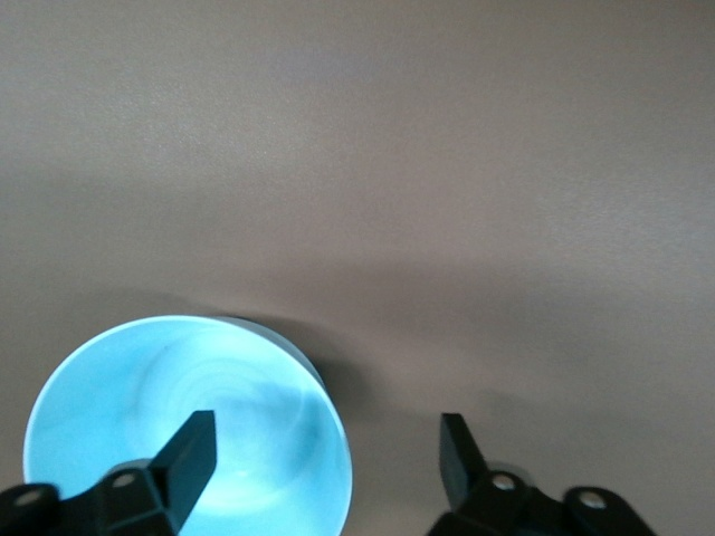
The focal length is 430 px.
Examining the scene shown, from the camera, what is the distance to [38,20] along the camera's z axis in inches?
7.09

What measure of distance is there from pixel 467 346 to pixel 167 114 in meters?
0.166

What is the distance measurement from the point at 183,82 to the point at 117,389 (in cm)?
13.3

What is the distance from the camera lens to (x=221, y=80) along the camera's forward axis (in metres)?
0.182

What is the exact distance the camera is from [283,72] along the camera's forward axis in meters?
0.182

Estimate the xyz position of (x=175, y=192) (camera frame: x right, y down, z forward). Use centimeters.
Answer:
(-8.0, -3.4, 18.7)

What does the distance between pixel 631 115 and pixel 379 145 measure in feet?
0.357

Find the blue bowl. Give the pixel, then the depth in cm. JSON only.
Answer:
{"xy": [246, 402], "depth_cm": 19.6}

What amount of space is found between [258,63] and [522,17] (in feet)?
0.368

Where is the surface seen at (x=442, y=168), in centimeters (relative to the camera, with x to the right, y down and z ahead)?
(3.6, -4.4, 18.6)

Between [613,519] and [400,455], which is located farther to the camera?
[400,455]

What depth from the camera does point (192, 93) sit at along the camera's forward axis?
183 mm

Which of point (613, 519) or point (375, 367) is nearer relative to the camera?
point (613, 519)

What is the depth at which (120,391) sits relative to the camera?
0.182m

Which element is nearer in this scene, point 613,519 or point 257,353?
point 613,519

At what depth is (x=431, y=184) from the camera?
18.7 centimetres

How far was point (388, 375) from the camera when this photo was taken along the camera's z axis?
0.196 m

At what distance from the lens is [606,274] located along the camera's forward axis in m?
0.191
